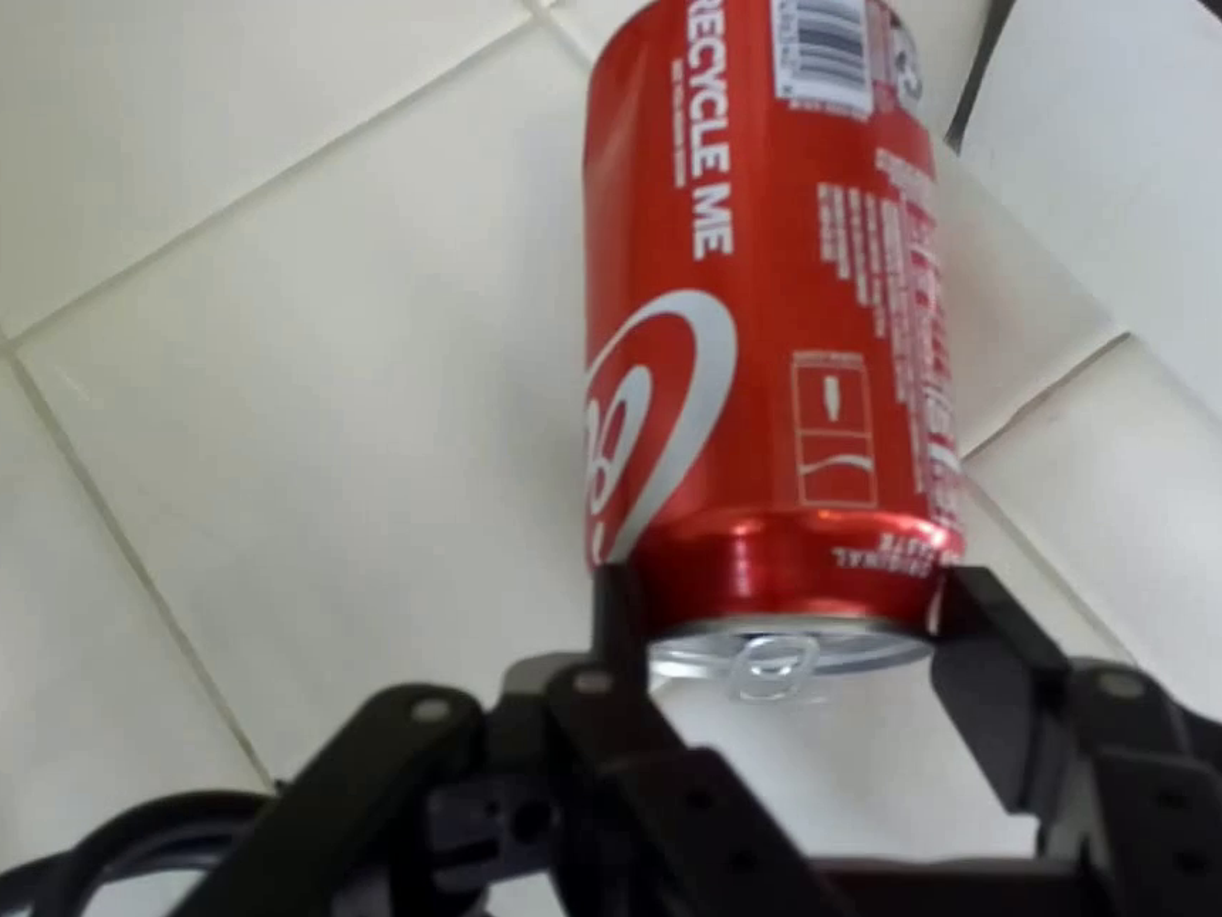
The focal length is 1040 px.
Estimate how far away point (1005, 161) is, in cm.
35.7
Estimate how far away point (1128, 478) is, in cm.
22.0
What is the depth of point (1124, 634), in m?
0.21
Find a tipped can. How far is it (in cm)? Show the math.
Pixel: (770, 313)
Edge pixels: (586, 338), (943, 337)
Size in the image = sqrt((943 - 586)^2 + (338 - 337)^2) = 357 px
True size: about 6.0 cm
Distance = focal length * true size / size in the image = 1040 * 6.0 / 357 = 17.5 cm
